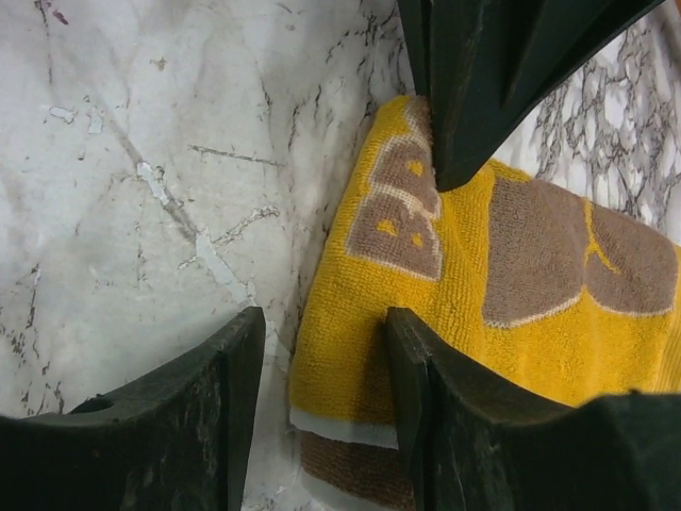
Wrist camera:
Let me know the depth of the spot at pixel 247,86. Report lengths in centimetres. No need to be exact. Leave out the unit. -> 16
Is the distance from the camera to the spot at pixel 629,164 smaller than the distance from the camera to the spot at pixel 608,220? -> no
The spot at pixel 668,133 or the spot at pixel 4,298, which one's closer? -> spot at pixel 4,298
